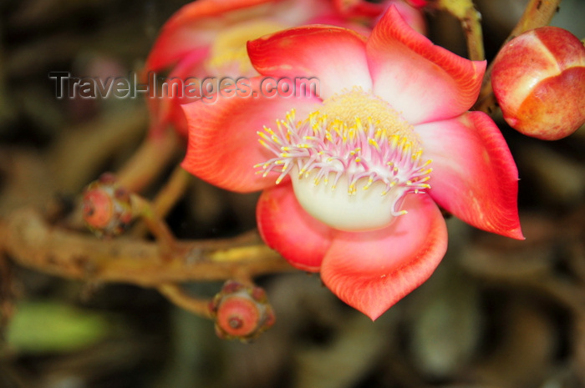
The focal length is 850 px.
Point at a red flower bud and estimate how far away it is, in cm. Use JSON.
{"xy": [541, 83], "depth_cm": 20.0}
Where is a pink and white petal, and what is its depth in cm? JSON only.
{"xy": [235, 136], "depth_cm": 23.4}
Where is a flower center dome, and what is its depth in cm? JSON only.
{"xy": [349, 161], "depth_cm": 22.1}
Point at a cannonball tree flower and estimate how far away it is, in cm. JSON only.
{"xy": [360, 155], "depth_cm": 22.2}
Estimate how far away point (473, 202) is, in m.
0.22
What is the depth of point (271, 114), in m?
0.23
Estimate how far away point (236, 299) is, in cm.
23.6
